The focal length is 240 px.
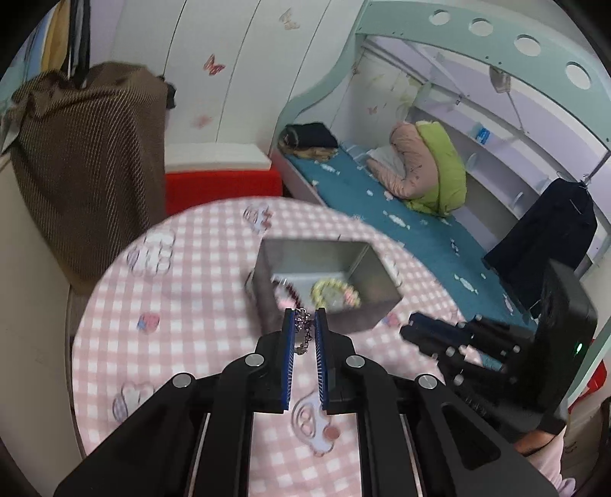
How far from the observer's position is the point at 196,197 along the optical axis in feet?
3.70

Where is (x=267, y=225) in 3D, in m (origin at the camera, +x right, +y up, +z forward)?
(-0.062, 0.048, 0.365)

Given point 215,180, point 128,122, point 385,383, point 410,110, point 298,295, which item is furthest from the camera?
point 410,110

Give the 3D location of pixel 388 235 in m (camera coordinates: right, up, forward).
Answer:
(0.378, 0.097, 1.046)

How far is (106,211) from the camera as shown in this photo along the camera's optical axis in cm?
50.5

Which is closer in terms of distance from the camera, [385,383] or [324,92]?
[385,383]

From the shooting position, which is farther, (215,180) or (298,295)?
(215,180)

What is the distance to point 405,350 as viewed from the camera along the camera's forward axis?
0.28 m

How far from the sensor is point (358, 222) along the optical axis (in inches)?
18.05

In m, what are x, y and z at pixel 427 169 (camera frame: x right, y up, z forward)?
(0.736, 0.532, 1.242)

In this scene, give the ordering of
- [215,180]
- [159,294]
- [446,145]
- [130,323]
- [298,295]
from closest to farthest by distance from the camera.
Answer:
[130,323]
[159,294]
[298,295]
[215,180]
[446,145]

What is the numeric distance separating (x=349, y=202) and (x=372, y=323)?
37.63 inches

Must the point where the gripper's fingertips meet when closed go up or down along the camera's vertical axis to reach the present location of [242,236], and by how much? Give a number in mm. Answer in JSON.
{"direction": "up", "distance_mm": 63}

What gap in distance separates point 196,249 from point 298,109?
55.92 inches

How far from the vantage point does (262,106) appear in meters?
1.25

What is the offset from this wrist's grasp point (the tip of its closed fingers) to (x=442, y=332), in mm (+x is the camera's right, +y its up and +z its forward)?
(116, -30, 40)

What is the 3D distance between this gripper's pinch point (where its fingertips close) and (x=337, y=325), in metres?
0.12

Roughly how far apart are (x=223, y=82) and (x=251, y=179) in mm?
636

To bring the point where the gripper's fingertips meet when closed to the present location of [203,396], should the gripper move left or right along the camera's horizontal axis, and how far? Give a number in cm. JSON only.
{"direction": "left", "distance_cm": 3.3}

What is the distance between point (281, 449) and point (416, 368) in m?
0.20

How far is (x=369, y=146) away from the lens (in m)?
1.84

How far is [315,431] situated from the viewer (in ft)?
0.59

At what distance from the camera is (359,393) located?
65mm

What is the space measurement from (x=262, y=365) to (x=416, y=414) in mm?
53

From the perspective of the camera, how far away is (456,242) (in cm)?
129.2

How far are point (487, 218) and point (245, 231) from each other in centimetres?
176.6

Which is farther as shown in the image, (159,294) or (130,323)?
(159,294)
